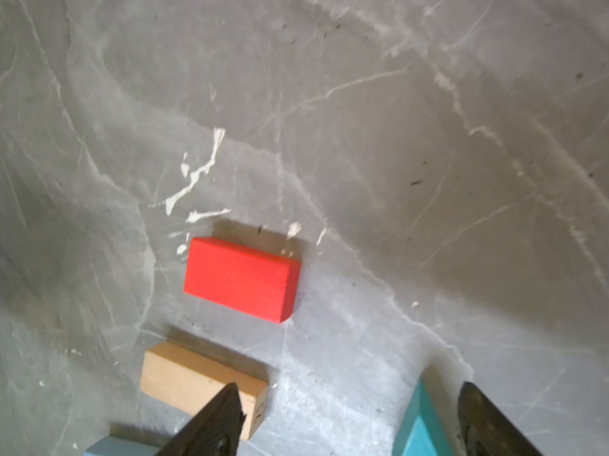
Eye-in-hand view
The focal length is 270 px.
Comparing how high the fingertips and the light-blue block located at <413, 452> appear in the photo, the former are higher.
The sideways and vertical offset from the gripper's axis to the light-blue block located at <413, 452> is 0.034 m to the right and 0.051 m down.
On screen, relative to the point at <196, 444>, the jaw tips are higher.
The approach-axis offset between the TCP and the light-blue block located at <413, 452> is 0.010 m.
